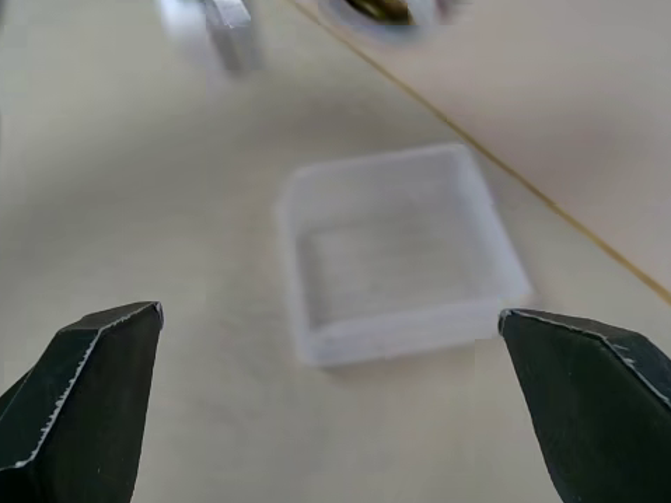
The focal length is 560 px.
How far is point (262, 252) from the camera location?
30.7 cm

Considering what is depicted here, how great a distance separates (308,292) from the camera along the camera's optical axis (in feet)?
0.956

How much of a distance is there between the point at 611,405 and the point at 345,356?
0.652 ft

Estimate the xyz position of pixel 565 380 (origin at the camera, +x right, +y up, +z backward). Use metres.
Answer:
(0.034, -0.019, -0.084)

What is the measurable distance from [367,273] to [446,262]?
0.139 feet

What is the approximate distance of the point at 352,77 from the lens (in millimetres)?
394

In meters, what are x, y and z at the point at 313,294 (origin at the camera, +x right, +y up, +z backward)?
(-0.012, -0.023, -0.290)

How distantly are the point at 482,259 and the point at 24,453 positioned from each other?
0.886ft

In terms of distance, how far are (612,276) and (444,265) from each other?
0.085 m

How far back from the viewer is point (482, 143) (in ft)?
1.155

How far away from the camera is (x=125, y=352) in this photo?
0.079m

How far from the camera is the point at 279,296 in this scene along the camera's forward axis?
0.290 metres

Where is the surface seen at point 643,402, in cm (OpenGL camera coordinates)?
(3.7, -1.8, -6.8)

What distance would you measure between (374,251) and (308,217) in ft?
0.143

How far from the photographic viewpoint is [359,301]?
0.287 meters

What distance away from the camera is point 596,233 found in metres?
0.312

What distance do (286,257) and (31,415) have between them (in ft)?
0.812

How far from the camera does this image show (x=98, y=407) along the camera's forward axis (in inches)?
2.68
